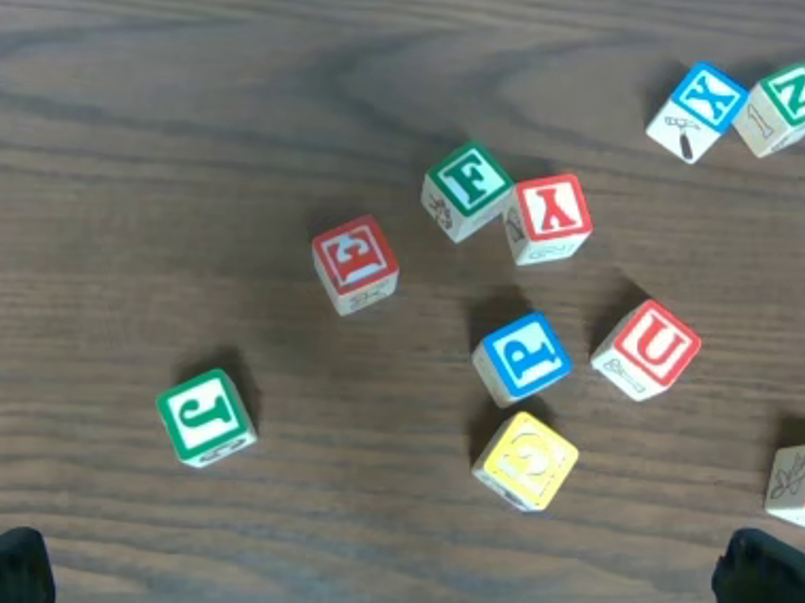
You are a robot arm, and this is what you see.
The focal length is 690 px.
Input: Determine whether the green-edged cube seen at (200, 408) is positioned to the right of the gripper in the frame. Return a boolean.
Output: false
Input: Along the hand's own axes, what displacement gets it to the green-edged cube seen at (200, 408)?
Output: left 7.3 cm, then down 8.3 cm, then forward 16.9 cm
